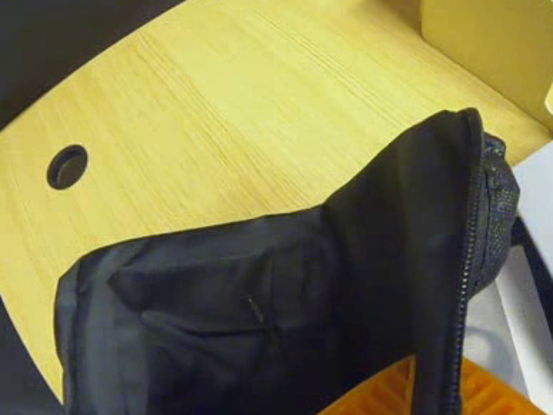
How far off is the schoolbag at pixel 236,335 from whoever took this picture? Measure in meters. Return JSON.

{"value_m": 0.319}

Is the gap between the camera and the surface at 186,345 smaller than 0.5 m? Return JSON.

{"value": true}

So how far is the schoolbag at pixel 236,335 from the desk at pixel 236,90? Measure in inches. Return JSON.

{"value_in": 10.7}

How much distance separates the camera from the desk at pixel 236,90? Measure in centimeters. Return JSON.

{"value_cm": 45.5}

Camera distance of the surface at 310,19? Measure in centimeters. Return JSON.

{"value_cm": 48.6}

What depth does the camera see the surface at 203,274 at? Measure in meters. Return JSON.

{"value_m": 0.331}

